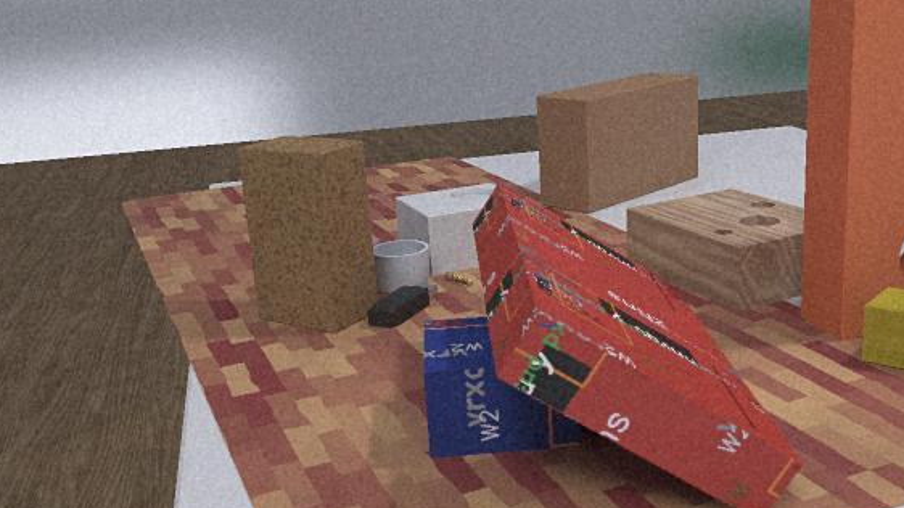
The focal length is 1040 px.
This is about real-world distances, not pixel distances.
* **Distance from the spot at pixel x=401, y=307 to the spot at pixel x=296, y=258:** 55 mm
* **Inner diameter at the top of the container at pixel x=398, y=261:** 28 mm
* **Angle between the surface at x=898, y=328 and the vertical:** 0°
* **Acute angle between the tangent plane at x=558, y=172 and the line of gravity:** 0°
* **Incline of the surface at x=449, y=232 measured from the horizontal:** 90°
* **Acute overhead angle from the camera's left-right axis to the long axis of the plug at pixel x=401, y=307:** 63°
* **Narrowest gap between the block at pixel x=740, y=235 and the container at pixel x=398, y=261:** 109 mm
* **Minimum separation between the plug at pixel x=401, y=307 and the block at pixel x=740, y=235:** 111 mm
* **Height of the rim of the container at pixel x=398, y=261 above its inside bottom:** 19 mm
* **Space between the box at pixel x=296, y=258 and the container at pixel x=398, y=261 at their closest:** 24 mm
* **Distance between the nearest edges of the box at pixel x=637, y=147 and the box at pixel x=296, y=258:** 211 mm
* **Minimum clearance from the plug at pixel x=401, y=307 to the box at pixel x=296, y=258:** 5 mm
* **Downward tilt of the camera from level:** 17°
